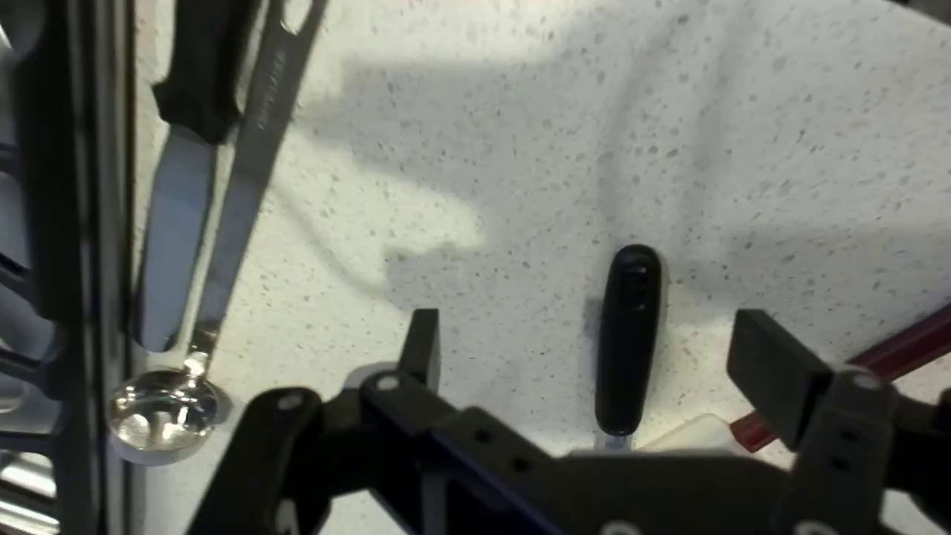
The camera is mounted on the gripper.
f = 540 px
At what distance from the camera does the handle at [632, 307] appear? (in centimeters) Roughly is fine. 26 centimetres
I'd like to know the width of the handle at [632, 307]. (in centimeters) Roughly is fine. 3 centimetres
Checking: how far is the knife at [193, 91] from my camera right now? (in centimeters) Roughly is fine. 25 centimetres
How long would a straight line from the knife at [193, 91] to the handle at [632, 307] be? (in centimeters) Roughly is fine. 23 centimetres
